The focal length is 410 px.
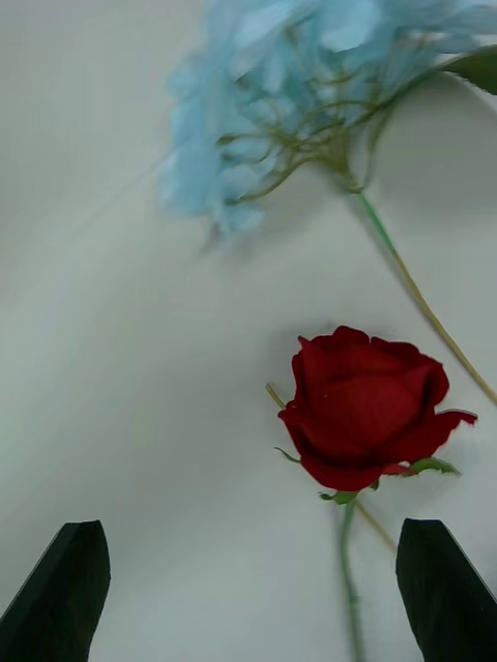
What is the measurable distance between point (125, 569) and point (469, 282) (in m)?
0.277

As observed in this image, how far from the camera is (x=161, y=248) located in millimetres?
268

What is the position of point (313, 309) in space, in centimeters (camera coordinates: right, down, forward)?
(4.2, -1.3, 24.3)

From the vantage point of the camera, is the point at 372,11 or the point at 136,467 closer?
the point at 372,11

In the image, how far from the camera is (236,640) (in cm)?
24.7

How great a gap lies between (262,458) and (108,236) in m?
0.179

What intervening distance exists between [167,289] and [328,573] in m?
0.199

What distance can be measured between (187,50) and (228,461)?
0.271 m

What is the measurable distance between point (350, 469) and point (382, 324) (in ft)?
0.301

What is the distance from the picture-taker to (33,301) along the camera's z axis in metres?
0.290

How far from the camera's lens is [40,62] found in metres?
0.296

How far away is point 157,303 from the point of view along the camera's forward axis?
0.267m

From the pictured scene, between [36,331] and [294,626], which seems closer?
[294,626]

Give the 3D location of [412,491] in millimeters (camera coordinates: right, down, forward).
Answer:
(95, 90, 226)

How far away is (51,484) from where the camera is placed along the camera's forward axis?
0.924 feet

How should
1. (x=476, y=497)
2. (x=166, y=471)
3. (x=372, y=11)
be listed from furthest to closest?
1. (x=166, y=471)
2. (x=476, y=497)
3. (x=372, y=11)

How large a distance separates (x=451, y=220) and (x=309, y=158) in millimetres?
88

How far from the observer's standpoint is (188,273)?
0.861ft

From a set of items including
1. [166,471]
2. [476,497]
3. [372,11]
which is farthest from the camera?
[166,471]

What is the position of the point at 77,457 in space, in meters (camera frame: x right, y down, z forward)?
(-0.114, 0.086, 0.278)

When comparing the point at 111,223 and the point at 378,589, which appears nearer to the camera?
the point at 378,589

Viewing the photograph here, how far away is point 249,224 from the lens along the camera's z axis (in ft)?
0.815

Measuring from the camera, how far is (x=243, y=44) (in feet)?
0.573
